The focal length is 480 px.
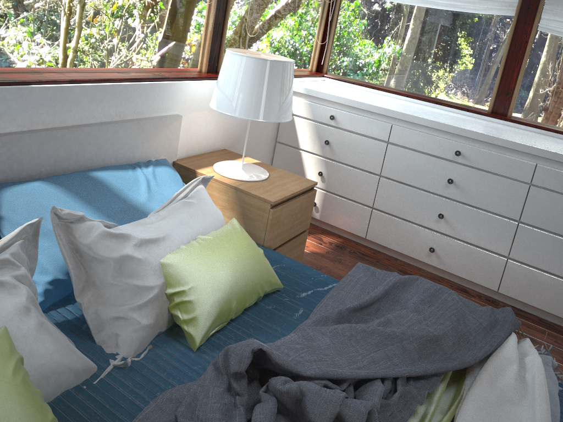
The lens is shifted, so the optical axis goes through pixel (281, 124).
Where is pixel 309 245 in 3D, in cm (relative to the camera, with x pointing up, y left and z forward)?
(-73, -17, 288)

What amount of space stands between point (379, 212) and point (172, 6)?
168 centimetres

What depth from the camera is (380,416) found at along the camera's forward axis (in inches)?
45.6

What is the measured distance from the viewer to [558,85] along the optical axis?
2991 millimetres

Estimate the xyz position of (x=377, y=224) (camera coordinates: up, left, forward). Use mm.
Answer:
(-613, -589, 2928)

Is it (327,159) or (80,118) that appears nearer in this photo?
(80,118)

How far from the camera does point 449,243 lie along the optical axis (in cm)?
272

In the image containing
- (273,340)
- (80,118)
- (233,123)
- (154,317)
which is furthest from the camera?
(233,123)

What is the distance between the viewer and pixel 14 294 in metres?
1.18

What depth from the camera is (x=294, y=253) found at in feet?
7.92

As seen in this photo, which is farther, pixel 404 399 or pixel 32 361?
pixel 404 399

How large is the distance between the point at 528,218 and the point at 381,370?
1612 millimetres

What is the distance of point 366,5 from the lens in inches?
141

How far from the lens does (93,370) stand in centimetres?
126

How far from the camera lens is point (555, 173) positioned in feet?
7.92

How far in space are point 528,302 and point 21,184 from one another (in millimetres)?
2476

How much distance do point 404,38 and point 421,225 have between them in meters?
1.38

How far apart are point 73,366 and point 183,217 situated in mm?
592

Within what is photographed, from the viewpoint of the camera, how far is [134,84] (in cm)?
206

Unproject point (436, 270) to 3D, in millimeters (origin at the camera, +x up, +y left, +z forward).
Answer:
(-854, -907, 2802)

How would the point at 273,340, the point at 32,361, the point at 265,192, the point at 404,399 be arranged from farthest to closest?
the point at 265,192 → the point at 273,340 → the point at 404,399 → the point at 32,361

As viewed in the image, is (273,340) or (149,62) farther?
(149,62)

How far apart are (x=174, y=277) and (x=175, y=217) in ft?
0.89
